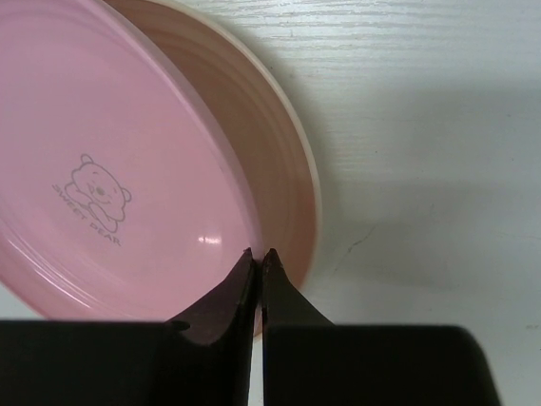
Judging by depth only, is the surface at (302,132) nearer to the viewer than the surface at (86,98)? Reply YES or NO. NO
Judging by depth only, is the surface at (28,23) nearer to the viewer than the surface at (510,202)? Reply YES or NO. YES
Judging by depth only, is the surface at (499,276) nearer to the viewer than the surface at (239,398)? Reply YES or NO. NO
The surface at (265,202): more than 30 centimetres from the lens or not? Reply YES or NO. NO
